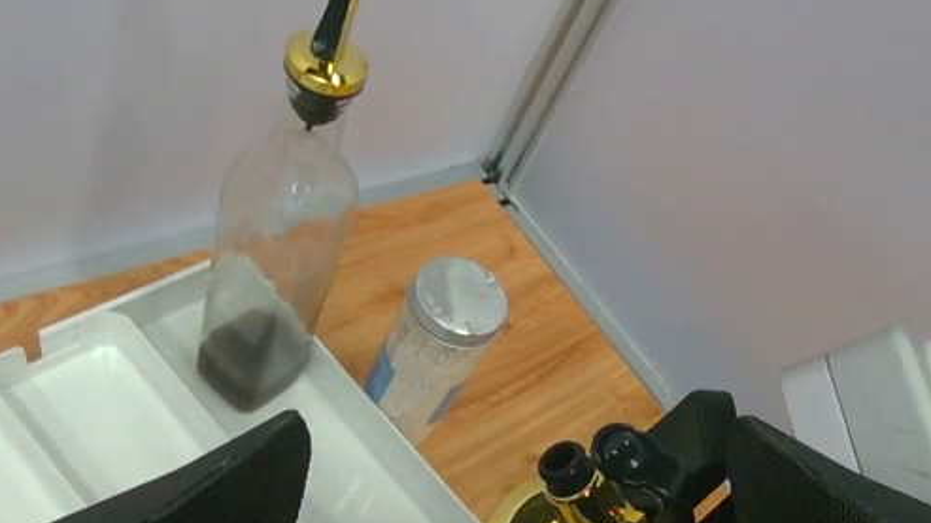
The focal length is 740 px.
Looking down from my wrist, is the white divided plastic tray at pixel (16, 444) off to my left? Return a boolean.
True
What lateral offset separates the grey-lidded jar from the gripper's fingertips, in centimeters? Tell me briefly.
About 3.8 centimetres left, I think.
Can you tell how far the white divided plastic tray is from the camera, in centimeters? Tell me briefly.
About 41.4 centimetres from the camera.
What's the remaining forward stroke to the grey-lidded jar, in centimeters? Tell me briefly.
Estimated 19.5 centimetres.
